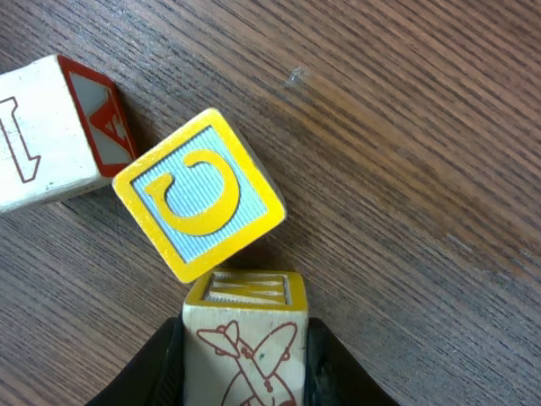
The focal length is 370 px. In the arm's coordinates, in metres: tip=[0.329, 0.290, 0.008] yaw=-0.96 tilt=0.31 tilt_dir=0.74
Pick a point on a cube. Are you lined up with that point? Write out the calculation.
Cube: at (37, 120)
Spot straight below the gripper: (244, 336)
Error right in the picture ≈ -0.045 m
Error up in the picture ≈ 0.054 m
Picture right, in the arm's axes = (cos(yaw), sin(yaw)) = (cos(-0.96), sin(-0.96)) = (0.574, -0.819)
Picture up, in the arm's axes = (-sin(yaw), cos(yaw)) = (0.819, 0.574)
Move = error right × picture right + error up × picture up = -0.045 × (0.574, -0.819) + 0.054 × (0.819, 0.574) = (0.018, 0.068) m
New position = tip + move = (0.329, 0.290) + (0.018, 0.068) = (0.347, 0.358) m
Length of the move = √(0.018² + 0.068²) = 0.070 m
Lined up (within 0.02 m)? 0.070 ≥ 0.02, so no
